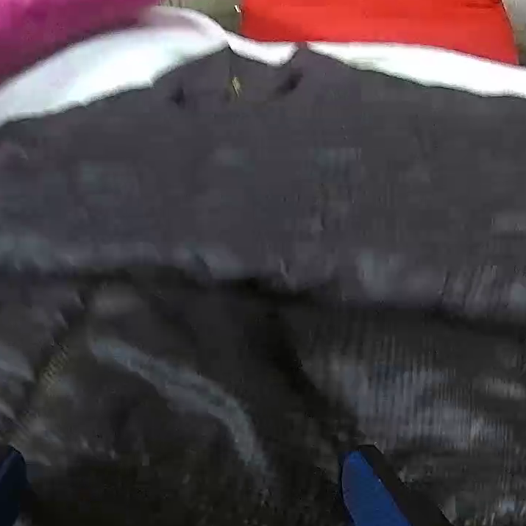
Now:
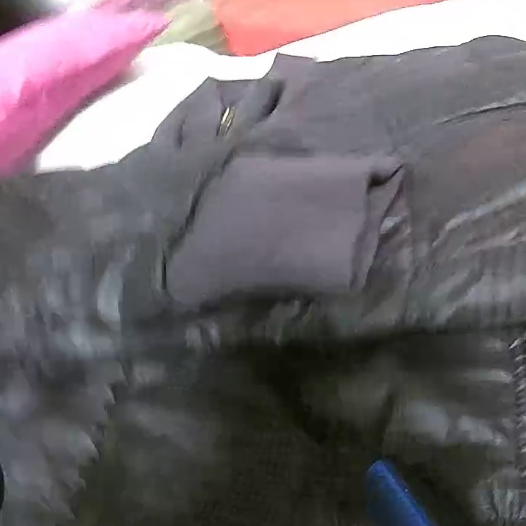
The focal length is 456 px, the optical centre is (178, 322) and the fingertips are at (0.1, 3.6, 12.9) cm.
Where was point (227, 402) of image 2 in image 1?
[208, 354]
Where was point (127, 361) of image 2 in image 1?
[88, 286]
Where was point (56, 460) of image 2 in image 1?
out of view
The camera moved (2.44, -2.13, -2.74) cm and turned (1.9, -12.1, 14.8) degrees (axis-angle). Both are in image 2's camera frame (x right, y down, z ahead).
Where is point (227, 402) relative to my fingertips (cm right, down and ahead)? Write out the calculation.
Match in image 1: (208, 354)
Lens distortion: small
Corrected for the turn = (208, 354) rotated by (-1.9, 12.1, -14.8) degrees = (316, 349)
Disparity in x = 316 - 227 = 89 px
Pixels from centre = 316 - 178 = 138 px
Depth = (focal length * move right - pixels from centre * move ahead) / disparity = (456 * 2.44 - 138 * (-2.74)) / 89 = (1112.64 - (-378.12)) / 89 = 1490.76 / 89 = 16.8 cm
Right of the camera = (x - centre x) * depth / focal length = (227 - 178) * 16.8 / 456 = 1.8 cm
Down from the camera = (y - centre y) * depth / focal length = (402 - 322) * 16.8 / 456 = 2.9 cm
Offset = (right, down, depth) - fingertips = (1.8, 2.9, 16.8) - (0.1, 3.6, 12.9) = (1.7, -0.7, 3.9) cm
If I closed now, would that point be between the fingertips? no
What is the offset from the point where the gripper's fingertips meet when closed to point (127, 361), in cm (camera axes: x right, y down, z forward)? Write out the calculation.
Match in image 1: (88, 286)
Lens distortion: small
Corrected for the turn = (88, 286) rotated by (-1.9, 12.1, -14.8) degrees = (180, 313)
Disparity in x = 180 - 127 = 53 px
Pixels from centre = 180 - 178 = 2 px
Depth = (focal length * move right - pixels from centre * move ahead) / disparity = (456 * 2.44 - 2 * (-2.74)) / 53 = (1112.64 - (-5.48)) / 53 = 1118.12 / 53 = 21.1 cm
Right of the camera = (x - centre x) * depth / focal length = (127 - 178) * 21.1 / 456 = -2.4 cm
Down from the camera = (y - centre y) * depth / focal length = (361 - 322) * 21.1 / 456 = 1.8 cm
Offset = (right, down, depth) - fingertips = (-2.4, 1.8, 21.1) - (0.1, 3.6, 12.9) = (-2.5, -1.8, 8.2) cm
If I closed now, would that point be between the fingertips? no
